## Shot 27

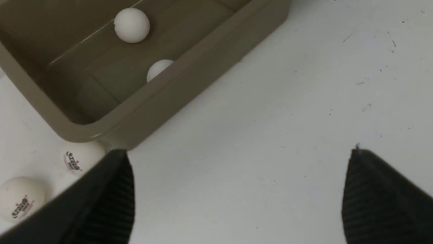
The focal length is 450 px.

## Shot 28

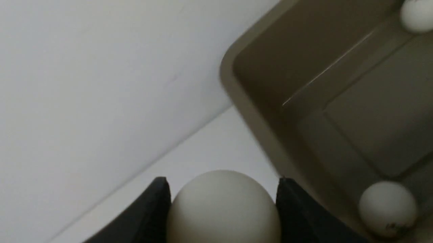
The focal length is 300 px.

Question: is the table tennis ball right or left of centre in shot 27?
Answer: Left.

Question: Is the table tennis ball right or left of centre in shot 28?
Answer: Right.

